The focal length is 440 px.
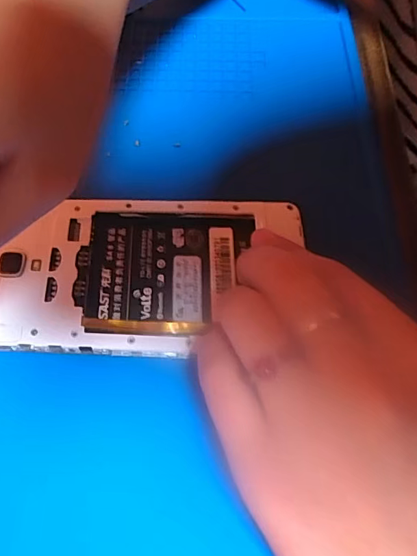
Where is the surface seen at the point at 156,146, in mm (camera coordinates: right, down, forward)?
(-30, -72, 218)

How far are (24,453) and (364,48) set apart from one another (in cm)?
27.4

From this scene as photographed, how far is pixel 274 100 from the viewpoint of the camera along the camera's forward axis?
239 millimetres

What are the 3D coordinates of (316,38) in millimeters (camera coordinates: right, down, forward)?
(60, -148, 257)

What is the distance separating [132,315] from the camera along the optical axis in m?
0.18

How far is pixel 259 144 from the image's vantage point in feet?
0.75

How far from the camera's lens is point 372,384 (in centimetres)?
13.3

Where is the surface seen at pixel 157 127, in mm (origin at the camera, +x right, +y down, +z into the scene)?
(-30, -84, 222)

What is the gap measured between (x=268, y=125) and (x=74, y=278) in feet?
0.42

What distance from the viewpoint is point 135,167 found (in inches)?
8.43

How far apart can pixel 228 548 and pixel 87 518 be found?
0.164ft

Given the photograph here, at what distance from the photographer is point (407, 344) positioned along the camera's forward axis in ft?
0.46

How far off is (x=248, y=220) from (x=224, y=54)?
0.374 ft

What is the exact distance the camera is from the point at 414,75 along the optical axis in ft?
1.08

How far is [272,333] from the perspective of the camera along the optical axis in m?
0.14

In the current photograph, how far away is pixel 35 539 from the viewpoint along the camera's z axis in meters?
0.16
